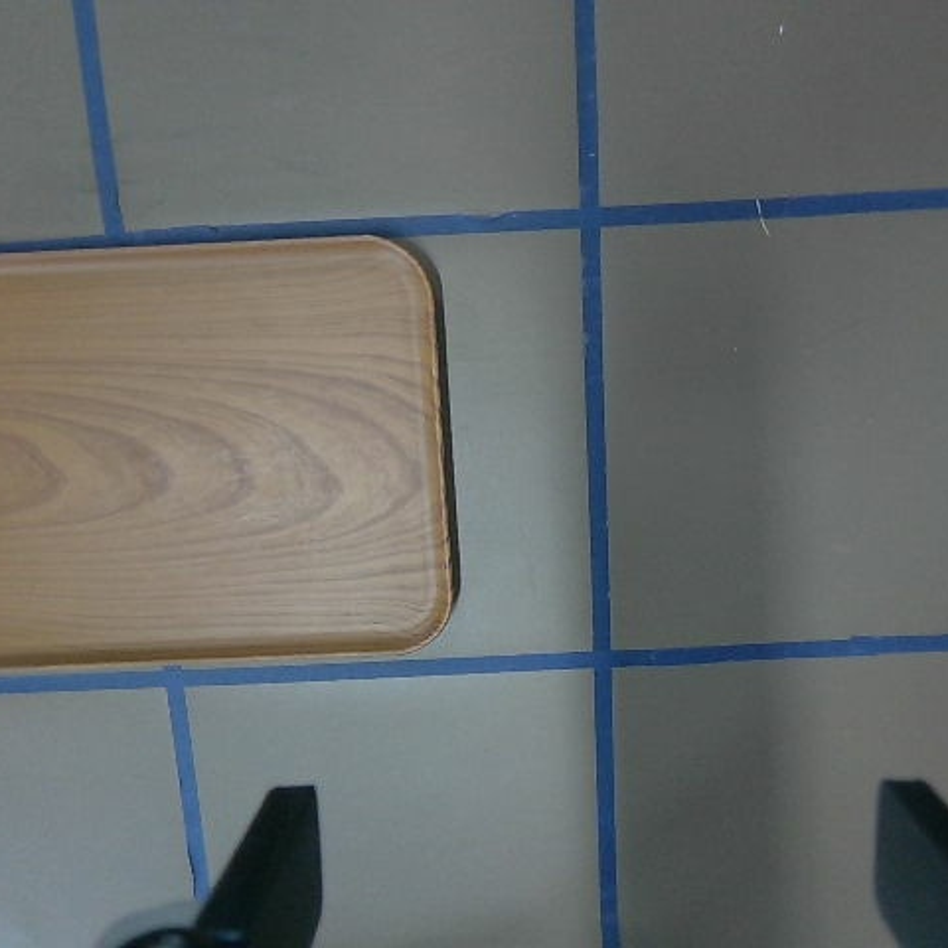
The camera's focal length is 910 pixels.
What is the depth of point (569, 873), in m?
0.54
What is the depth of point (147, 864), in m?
0.54
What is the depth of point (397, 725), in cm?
52.0
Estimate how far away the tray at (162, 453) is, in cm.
49.5
